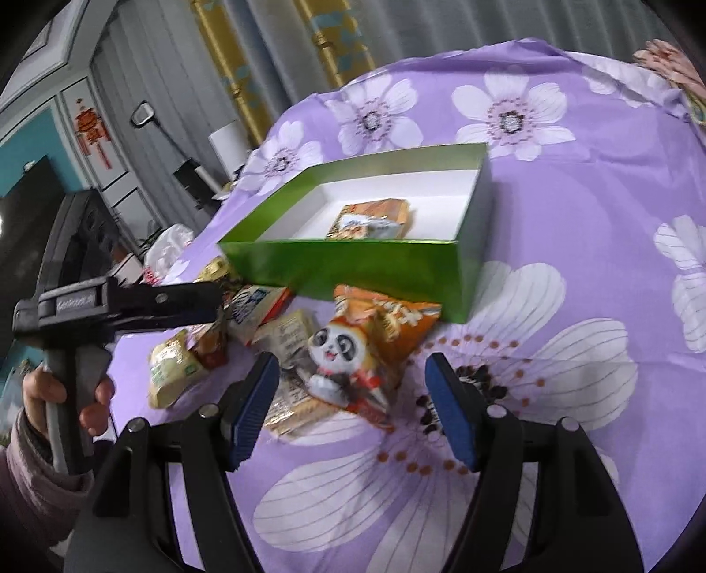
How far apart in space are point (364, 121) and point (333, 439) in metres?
0.588

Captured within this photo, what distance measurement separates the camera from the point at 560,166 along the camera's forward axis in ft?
0.895

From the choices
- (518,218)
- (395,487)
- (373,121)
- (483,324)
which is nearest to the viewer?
(395,487)

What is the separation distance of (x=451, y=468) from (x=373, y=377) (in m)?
0.067

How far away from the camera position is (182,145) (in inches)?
50.78

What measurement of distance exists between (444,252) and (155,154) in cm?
217.7

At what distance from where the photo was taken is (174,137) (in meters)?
1.256

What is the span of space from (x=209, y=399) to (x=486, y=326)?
0.234 meters

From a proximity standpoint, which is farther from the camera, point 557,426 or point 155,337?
point 155,337

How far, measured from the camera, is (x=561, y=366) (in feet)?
0.408

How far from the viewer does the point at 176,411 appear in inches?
7.83

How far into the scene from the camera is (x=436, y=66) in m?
0.377

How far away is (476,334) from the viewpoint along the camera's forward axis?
0.168 metres

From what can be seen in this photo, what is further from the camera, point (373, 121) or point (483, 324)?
point (373, 121)

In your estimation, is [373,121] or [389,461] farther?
[373,121]

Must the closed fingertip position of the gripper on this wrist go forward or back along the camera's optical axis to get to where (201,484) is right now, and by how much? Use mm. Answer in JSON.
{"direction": "back", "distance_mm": 85}

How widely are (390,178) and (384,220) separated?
0.133 meters

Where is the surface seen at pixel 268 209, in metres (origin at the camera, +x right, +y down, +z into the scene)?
(-0.116, -0.106, 0.338)

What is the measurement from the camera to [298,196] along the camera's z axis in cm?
37.8

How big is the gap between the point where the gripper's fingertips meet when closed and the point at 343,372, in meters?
0.012

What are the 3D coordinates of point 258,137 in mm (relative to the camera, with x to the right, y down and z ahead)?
(-468, -732, 1110)

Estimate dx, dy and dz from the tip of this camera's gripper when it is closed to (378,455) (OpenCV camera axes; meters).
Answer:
(0.012, 0.058, 0.001)

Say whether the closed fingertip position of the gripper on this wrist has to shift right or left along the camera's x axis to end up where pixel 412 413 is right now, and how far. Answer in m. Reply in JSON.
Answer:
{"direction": "right", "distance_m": 0.032}

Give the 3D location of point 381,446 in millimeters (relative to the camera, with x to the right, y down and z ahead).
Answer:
(15, 90, 134)

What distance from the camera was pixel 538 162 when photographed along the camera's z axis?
0.979 ft

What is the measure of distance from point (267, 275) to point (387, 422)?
0.197m

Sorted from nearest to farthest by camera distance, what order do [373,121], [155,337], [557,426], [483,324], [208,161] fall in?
1. [557,426]
2. [483,324]
3. [155,337]
4. [373,121]
5. [208,161]
